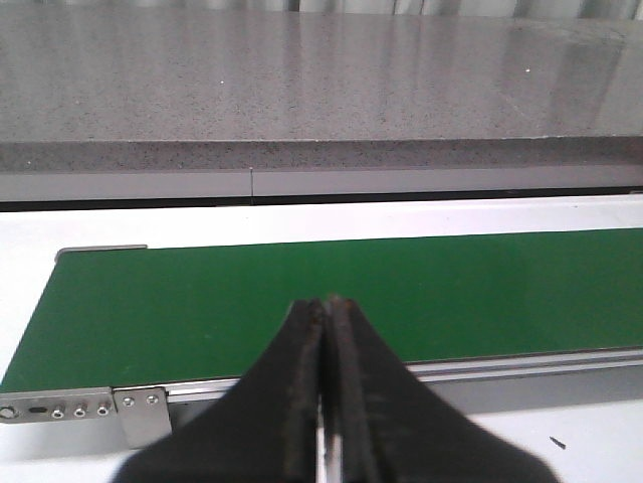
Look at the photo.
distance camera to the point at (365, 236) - 0.600m.
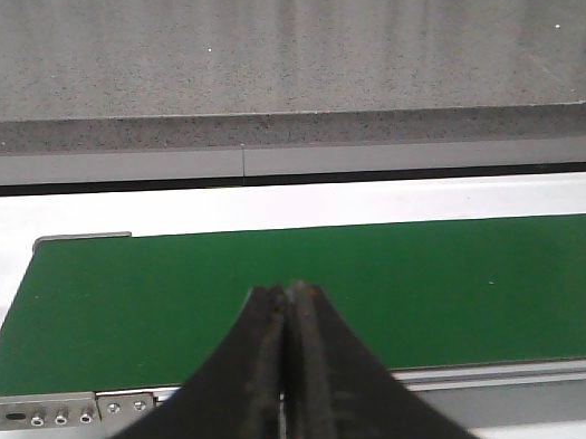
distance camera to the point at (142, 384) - 0.346m.
